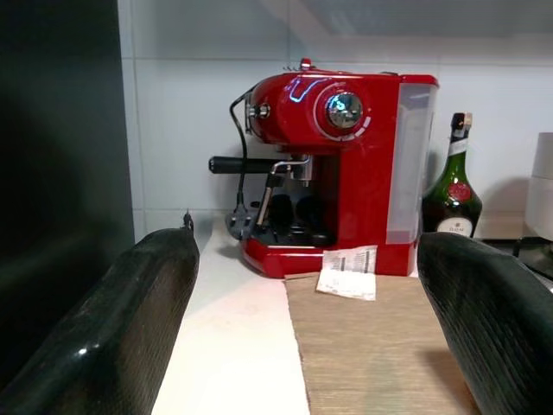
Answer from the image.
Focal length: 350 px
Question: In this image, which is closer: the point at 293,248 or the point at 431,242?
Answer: point at 431,242

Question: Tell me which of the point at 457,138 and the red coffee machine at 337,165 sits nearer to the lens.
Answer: red coffee machine at 337,165

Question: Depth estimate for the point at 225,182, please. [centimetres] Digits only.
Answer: 68.6

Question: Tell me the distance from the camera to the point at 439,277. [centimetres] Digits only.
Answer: 8.8

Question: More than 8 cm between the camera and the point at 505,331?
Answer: no

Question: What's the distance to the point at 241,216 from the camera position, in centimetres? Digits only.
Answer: 51.9

